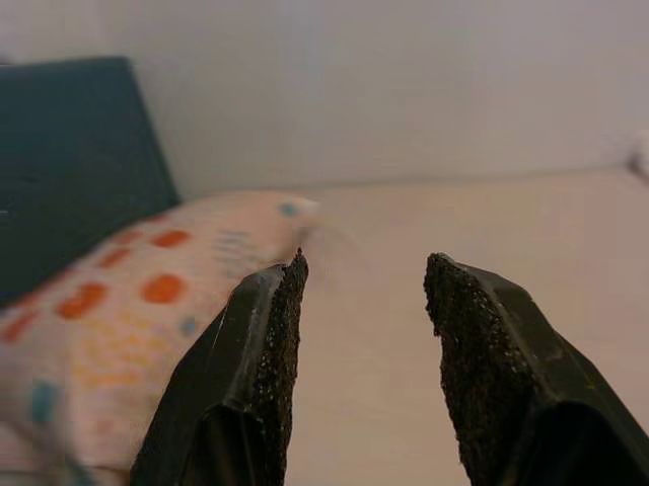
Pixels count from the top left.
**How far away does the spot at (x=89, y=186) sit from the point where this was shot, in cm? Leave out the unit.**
96.4

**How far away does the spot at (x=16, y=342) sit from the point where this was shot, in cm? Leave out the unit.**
54.6

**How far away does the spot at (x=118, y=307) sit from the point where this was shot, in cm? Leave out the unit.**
55.7

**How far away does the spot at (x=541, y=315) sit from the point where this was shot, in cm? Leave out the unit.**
7.2

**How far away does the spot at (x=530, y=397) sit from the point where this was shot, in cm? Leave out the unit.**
6.0

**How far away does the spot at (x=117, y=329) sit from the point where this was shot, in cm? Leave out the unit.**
53.0

